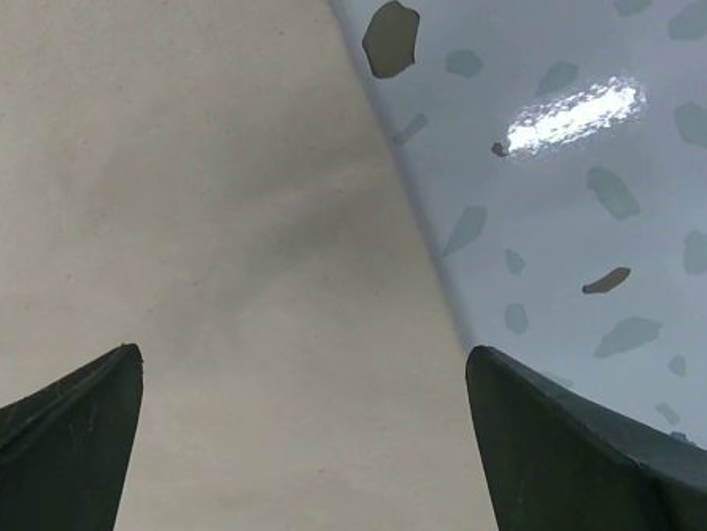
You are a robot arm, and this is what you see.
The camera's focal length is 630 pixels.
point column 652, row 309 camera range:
197 mm
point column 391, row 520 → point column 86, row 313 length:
141 mm
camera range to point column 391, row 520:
244 mm
